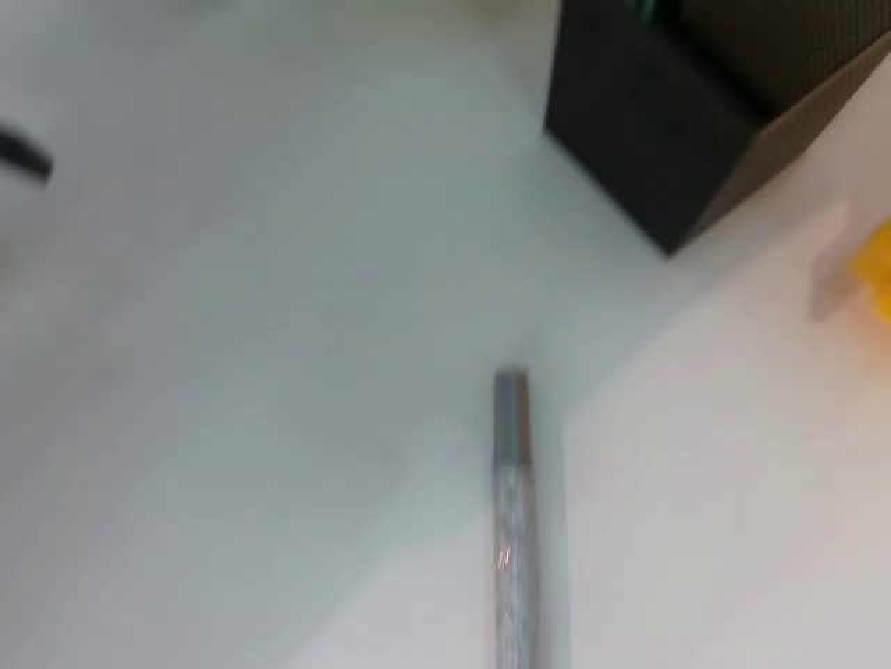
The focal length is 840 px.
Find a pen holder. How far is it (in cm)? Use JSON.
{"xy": [698, 113], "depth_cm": 22.3}
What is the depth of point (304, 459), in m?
0.299
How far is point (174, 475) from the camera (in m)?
0.299
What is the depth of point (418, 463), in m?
0.298
